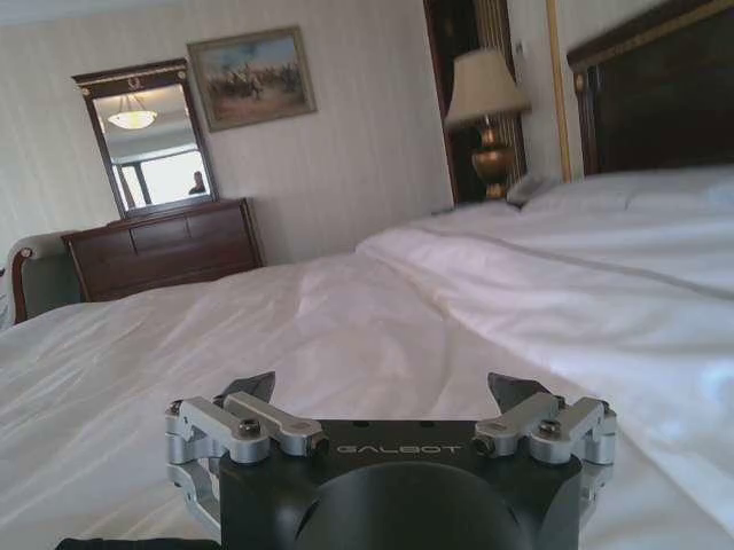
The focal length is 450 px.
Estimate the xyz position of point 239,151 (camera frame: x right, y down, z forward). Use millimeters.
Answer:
(-902, -935, 3301)

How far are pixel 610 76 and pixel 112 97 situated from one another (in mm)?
3032

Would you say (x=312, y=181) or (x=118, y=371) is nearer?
(x=118, y=371)

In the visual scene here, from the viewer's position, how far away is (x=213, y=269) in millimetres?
2948

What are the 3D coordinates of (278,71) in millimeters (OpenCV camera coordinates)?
(-605, -1502, 3239)

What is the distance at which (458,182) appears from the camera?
3476 mm

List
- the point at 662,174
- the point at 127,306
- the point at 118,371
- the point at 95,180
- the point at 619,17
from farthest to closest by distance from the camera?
the point at 95,180 → the point at 619,17 → the point at 662,174 → the point at 127,306 → the point at 118,371

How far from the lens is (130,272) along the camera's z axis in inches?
113.06

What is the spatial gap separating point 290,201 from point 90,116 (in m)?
1.460

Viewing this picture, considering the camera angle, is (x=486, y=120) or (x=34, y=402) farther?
(x=486, y=120)

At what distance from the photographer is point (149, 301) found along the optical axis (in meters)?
1.262

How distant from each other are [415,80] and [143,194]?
2.184 m

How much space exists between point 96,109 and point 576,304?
3.507 metres

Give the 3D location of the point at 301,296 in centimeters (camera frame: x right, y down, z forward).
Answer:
(-13.7, 4.0, 101.8)

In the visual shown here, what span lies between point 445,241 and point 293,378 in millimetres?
481

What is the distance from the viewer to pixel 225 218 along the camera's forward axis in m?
2.905

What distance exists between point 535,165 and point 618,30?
0.847 meters

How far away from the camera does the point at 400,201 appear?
11.685ft

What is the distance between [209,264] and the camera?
2934 mm

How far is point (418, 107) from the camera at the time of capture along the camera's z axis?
3.451 metres

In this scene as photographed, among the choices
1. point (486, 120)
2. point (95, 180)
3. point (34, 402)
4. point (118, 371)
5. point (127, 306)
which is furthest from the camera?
point (95, 180)

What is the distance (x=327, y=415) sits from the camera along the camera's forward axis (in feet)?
1.613

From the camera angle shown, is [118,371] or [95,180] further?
[95,180]
